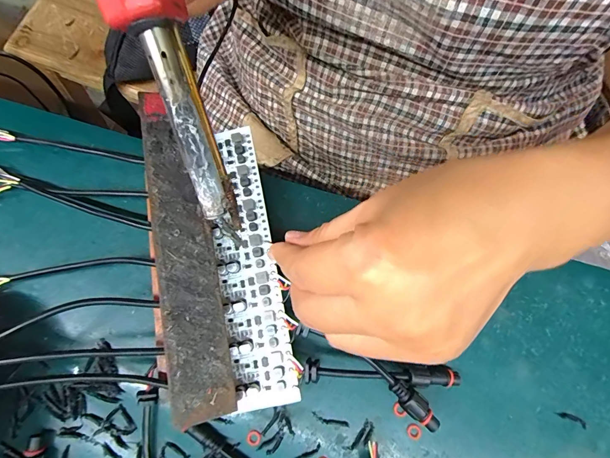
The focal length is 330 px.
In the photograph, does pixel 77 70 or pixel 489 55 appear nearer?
pixel 489 55

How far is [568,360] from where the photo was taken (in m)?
0.208

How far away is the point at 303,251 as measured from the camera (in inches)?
6.03

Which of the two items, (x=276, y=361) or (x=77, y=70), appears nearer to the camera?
(x=276, y=361)

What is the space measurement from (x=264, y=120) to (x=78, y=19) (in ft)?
1.428

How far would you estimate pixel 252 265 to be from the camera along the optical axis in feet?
0.679

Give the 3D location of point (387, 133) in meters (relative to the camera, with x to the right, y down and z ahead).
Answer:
(0.067, -0.077, 0.270)

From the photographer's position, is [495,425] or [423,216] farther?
[495,425]

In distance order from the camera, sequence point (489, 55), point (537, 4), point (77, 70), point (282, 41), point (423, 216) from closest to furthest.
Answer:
point (423, 216) → point (537, 4) → point (489, 55) → point (282, 41) → point (77, 70)

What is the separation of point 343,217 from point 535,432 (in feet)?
0.591

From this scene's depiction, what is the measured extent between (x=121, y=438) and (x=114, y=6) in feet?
0.757

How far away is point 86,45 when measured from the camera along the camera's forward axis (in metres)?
0.529

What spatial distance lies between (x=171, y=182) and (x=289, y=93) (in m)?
0.139

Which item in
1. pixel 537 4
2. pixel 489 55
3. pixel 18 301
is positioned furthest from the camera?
pixel 18 301

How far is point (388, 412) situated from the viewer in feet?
0.673

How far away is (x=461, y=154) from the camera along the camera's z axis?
0.267 m

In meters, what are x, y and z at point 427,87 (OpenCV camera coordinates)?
(0.091, -0.104, 0.245)

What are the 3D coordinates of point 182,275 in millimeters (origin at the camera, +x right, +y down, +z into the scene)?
(-67, 25, 182)

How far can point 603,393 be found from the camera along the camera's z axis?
0.204 meters

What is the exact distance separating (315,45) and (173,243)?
0.598 feet

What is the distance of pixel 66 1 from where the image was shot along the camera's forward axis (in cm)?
55.1

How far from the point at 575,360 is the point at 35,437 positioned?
0.334 metres

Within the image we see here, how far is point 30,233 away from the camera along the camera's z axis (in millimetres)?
235
